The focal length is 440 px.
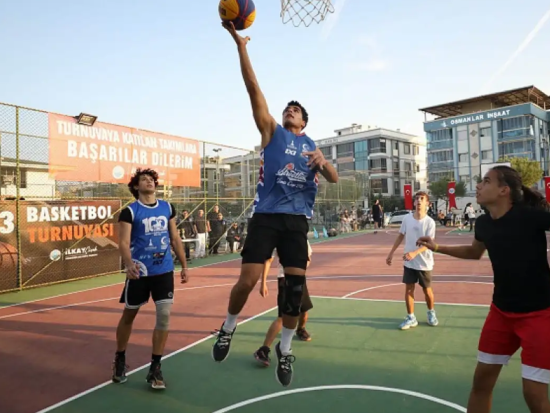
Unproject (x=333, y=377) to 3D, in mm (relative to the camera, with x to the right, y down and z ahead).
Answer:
(704, 2022, 5158)

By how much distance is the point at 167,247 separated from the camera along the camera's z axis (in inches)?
218

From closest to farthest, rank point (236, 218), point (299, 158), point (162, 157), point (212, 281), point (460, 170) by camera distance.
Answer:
point (299, 158)
point (212, 281)
point (162, 157)
point (236, 218)
point (460, 170)

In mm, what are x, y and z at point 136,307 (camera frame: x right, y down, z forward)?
(-1562, 1167, 5371)

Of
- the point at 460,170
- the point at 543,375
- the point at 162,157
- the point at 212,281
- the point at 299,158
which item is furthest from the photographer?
the point at 460,170

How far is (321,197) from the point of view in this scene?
106 ft

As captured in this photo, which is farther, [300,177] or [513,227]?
[300,177]

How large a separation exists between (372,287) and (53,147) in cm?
1017

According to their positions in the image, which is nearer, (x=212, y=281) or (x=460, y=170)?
(x=212, y=281)

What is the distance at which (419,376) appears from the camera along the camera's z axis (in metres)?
4.96

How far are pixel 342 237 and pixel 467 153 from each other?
47890 millimetres

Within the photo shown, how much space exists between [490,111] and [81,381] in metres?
72.0

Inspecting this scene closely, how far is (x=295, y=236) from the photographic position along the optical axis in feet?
13.6

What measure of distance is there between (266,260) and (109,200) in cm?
1252

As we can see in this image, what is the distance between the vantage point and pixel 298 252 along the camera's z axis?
420cm

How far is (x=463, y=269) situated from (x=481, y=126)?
61898mm

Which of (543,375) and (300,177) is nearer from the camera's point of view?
(543,375)

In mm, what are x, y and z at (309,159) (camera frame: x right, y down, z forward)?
(335, -441, 4078)

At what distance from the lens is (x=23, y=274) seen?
43.1 ft

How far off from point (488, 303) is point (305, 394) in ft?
17.3

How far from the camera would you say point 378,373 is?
516 centimetres

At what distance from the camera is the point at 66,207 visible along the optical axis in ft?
46.0

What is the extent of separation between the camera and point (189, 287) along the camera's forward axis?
12.4 m
